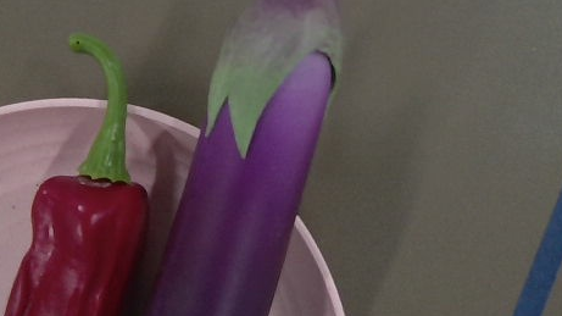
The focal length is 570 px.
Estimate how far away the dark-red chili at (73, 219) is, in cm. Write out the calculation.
Real size ≈ 3.7 cm
Endpoints: (32, 207), (142, 239)
Apparent size = √((142 - 32)² + (239 - 207)²) = 115 px
Depth = focal length · real size / apparent size = 570 · 3.7 / 115 = 18.3 cm
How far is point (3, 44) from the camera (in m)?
0.233
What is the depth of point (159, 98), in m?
0.231
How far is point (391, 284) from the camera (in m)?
0.223
